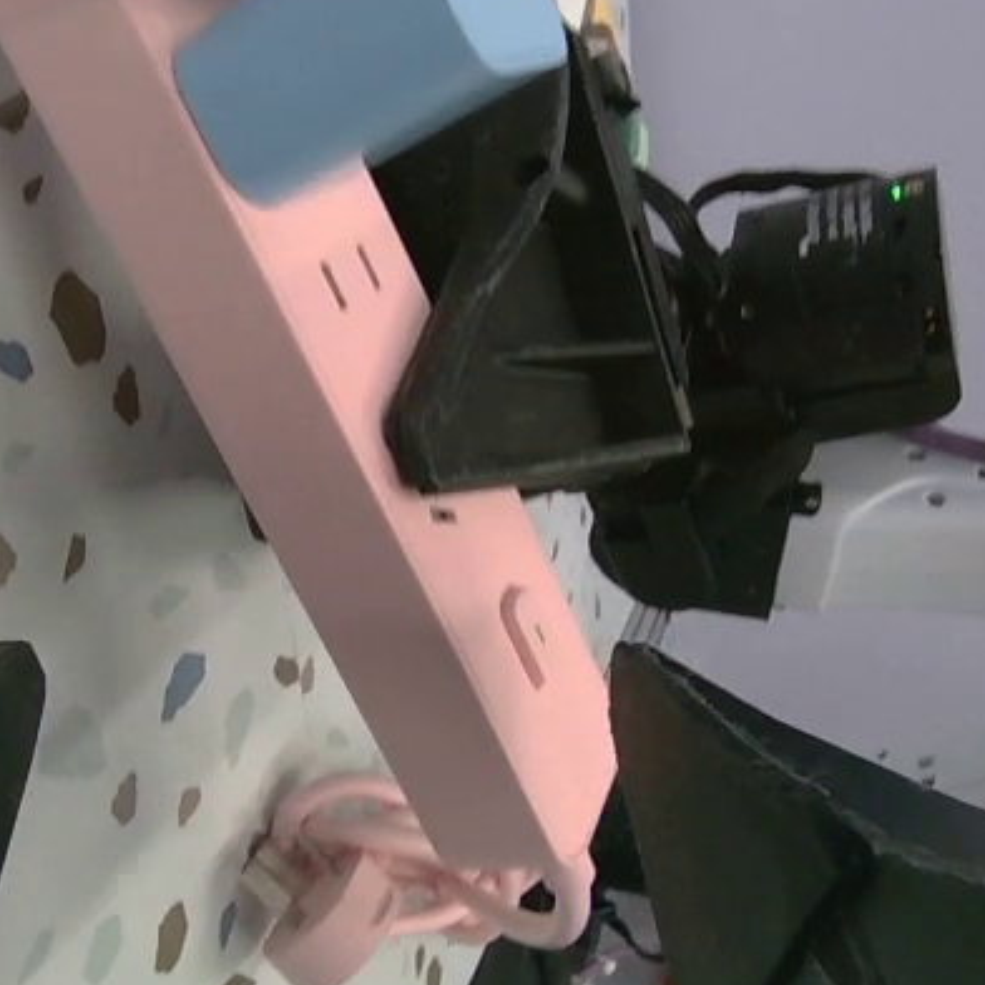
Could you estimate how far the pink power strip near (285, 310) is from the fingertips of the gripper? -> 0.05 meters, roughly.
